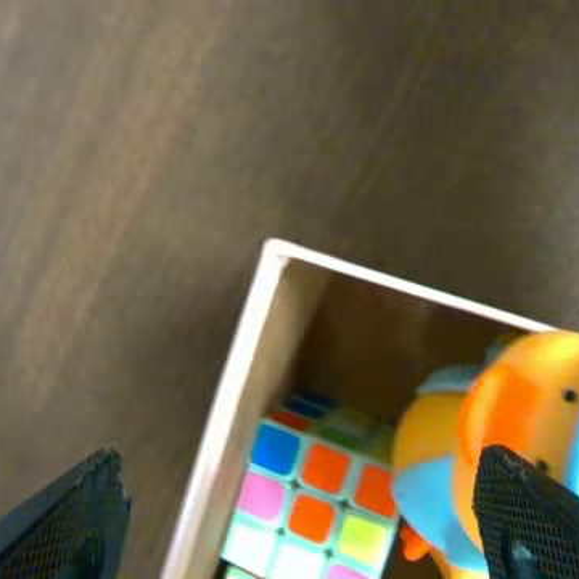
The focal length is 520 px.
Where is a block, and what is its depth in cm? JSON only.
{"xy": [262, 500], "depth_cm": 18.7}
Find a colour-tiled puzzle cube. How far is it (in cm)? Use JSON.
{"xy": [312, 528], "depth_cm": 18.3}
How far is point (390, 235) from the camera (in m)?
0.234
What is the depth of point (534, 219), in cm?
21.9
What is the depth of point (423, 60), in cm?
23.0
